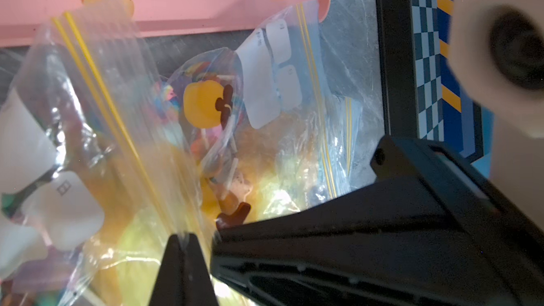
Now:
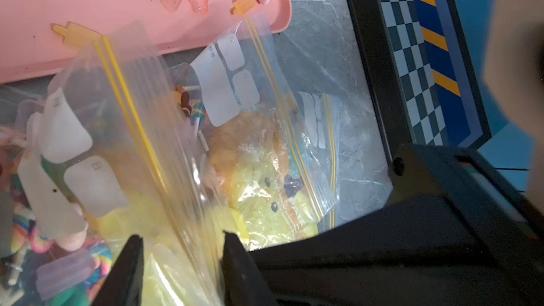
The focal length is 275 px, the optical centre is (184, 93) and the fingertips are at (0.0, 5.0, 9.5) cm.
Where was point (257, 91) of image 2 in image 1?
[300, 90]
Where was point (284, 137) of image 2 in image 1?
[319, 144]
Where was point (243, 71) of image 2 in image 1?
[289, 65]
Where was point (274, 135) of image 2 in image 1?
[308, 142]
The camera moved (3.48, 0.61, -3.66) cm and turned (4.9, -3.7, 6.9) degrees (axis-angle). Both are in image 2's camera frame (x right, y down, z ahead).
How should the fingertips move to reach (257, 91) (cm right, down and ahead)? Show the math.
Match in image 1: (300, 90)
Lens distortion: small
Without the rotation = (300, 90) rotated by (-4.9, 3.7, -6.9) degrees = (322, 98)
Shift in x = 322 - 257 = 65 px
Pixels from centre = 322 - 184 = 138 px
Depth = (focal length * move right - pixels from centre * move ahead) / shift = (275 * 3.48 - 138 * (-3.66)) / 65 = (957 - (-505.08)) / 65 = 1462.08 / 65 = 22.5 cm
Right of the camera = (x - centre x) * depth / focal length = (257 - 184) * 22.5 / 275 = 6.0 cm
Down from the camera = (y - centre y) * depth / focal length = (91 - 93) * 22.5 / 275 = -0.2 cm
Offset = (right, down, depth) - fingertips = (6.0, -0.2, 22.5) - (0.0, 5.0, 9.5) = (6.0, -5.2, 13.0) cm
Would the fingertips close on that exact spot? no
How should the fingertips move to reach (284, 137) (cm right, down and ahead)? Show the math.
Match in image 1: (319, 144)
Lens distortion: small
Without the rotation = (319, 144) rotated by (-4.9, 3.7, -6.9) degrees = (351, 152)
Shift in x = 351 - 284 = 67 px
Pixels from centre = 351 - 184 = 167 px
Depth = (focal length * move right - pixels from centre * move ahead) / shift = (275 * 3.48 - 167 * (-3.66)) / 67 = (957 - (-611.22)) / 67 = 1568.22 / 67 = 23.4 cm
Right of the camera ~ 8.5 cm
Down from the camera ~ 3.5 cm
Offset = (right, down, depth) - fingertips = (8.5, 3.5, 23.4) - (0.0, 5.0, 9.5) = (8.5, -1.5, 13.9) cm
Would the fingertips close on that exact spot? no
